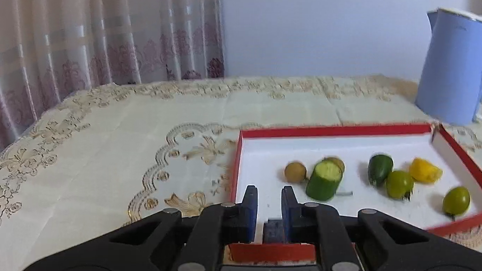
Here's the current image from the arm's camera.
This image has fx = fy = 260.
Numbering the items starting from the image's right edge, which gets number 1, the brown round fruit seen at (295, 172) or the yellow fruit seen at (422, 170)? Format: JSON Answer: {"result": "the yellow fruit"}
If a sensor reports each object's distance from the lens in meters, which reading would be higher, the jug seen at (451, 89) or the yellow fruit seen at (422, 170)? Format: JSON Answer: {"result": "the jug"}
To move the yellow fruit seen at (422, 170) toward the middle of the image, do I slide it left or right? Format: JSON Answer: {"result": "left"}
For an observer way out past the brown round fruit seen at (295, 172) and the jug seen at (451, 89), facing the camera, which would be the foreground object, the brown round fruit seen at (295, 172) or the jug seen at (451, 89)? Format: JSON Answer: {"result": "the jug"}
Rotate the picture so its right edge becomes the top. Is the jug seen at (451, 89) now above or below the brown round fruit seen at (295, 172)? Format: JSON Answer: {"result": "above"}
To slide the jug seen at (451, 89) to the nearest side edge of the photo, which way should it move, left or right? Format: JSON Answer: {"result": "right"}
